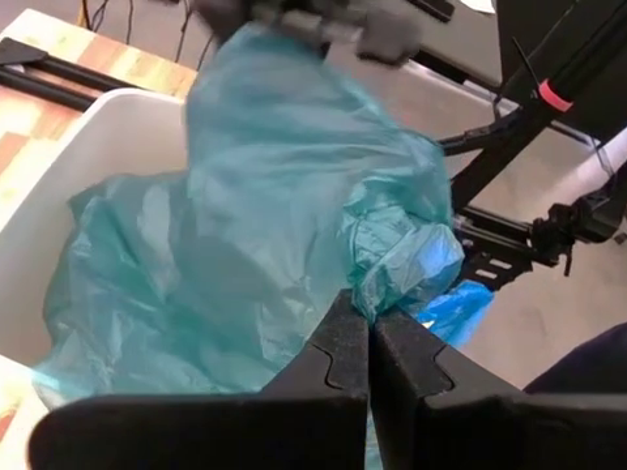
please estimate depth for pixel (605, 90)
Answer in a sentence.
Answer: I'd estimate 2.64 meters.
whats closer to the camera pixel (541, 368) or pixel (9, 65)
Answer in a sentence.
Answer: Pixel (9, 65) is nearer the lens.
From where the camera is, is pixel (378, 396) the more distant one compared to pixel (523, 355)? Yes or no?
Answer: no
